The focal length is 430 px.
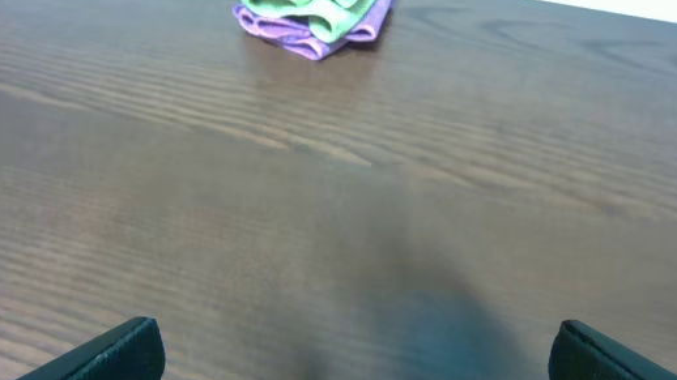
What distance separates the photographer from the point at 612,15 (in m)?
0.506

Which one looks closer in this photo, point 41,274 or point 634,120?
point 41,274

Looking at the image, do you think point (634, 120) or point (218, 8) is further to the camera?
point (218, 8)

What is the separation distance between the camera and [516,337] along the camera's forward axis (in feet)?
0.734

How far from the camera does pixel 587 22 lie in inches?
19.19

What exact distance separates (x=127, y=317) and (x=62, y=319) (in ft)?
0.106

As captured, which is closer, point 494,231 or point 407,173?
point 494,231

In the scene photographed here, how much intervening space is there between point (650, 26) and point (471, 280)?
45.6 cm

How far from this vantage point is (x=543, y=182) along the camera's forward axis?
1.001 feet

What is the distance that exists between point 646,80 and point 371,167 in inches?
12.48

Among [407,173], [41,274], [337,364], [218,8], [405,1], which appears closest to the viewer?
[337,364]

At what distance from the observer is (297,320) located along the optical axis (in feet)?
0.739

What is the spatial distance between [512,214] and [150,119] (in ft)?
0.897

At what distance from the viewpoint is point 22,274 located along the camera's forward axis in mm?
236

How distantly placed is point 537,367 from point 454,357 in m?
0.043

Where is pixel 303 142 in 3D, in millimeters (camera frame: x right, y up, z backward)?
(-26, 35, -318)

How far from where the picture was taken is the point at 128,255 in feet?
0.810

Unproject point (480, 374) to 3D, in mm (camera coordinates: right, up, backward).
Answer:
(72, -93, -210)

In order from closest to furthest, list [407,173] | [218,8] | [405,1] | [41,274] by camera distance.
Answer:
[41,274] < [407,173] < [218,8] < [405,1]

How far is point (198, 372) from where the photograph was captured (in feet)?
0.674

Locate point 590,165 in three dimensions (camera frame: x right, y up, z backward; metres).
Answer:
(0.195, 0.019, -0.320)

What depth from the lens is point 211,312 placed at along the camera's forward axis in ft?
0.741

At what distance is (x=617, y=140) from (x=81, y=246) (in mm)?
398
